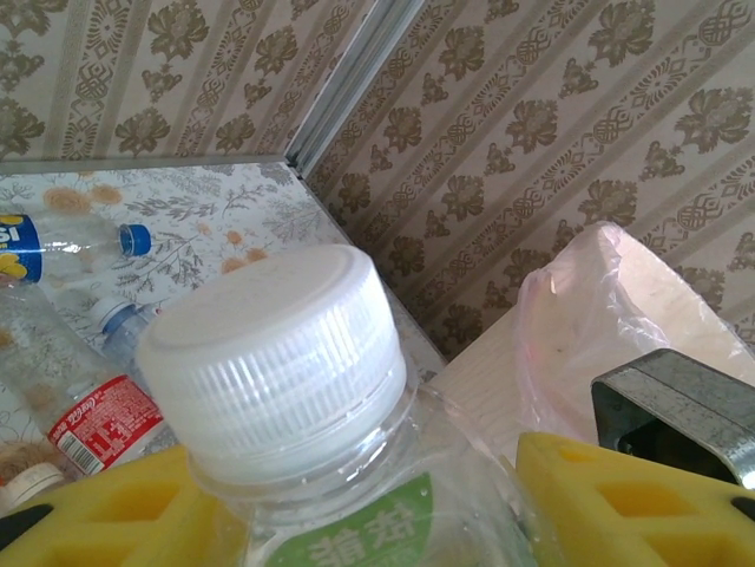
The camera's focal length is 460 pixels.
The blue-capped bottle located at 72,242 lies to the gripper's left.
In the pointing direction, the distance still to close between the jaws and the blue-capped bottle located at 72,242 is 29.1 centimetres.
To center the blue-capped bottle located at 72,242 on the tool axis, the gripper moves 26.4 centimetres to the left and 6.5 centimetres down.
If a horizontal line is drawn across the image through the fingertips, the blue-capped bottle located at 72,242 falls above it.
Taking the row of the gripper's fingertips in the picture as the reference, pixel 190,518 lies below it.
